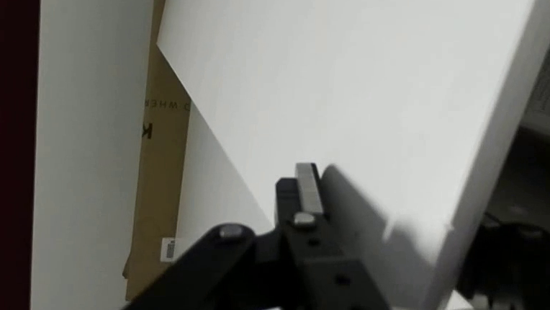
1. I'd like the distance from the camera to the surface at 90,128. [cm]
124.0 cm
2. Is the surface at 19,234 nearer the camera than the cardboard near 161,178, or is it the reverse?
the cardboard near 161,178
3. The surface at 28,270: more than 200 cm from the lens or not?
no
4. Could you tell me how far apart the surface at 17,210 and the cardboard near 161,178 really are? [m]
0.683 m
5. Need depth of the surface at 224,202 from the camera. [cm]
68.0 cm
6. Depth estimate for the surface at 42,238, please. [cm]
131.7 cm
